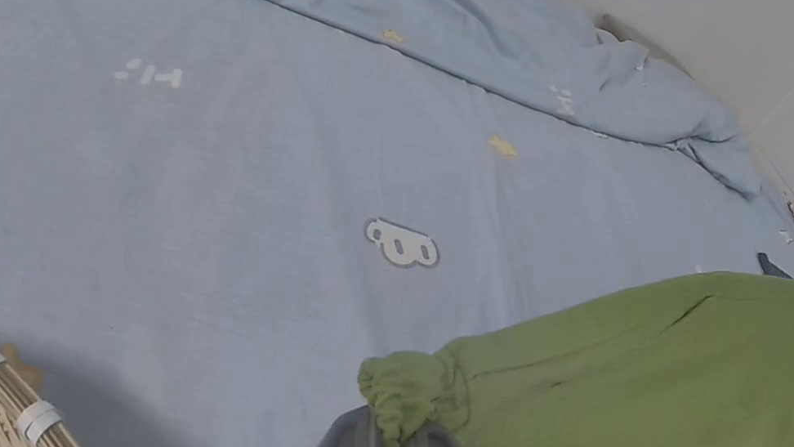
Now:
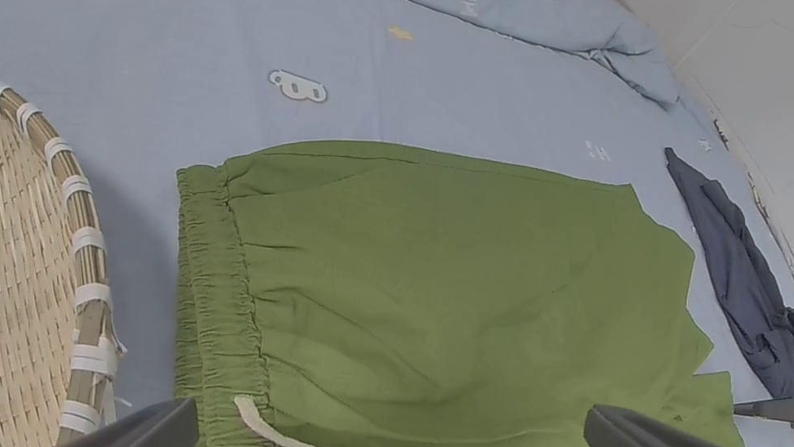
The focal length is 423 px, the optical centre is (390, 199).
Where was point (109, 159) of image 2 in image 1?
[164, 395]
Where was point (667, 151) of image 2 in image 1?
[761, 257]
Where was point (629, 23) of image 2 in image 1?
[714, 107]
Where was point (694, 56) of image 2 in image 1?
[764, 131]
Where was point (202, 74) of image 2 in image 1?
[281, 233]
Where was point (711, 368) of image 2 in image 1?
out of view
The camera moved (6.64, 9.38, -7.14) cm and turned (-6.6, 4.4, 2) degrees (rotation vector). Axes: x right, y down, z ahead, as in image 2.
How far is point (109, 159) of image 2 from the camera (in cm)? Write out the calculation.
In image 1: (164, 395)
Lens distortion: too large to triangulate
Depth by eye ≈ 23.5 cm
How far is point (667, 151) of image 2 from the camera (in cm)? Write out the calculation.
In image 1: (761, 257)
Lens distortion: too large to triangulate
Depth by eye ≈ 66.5 cm
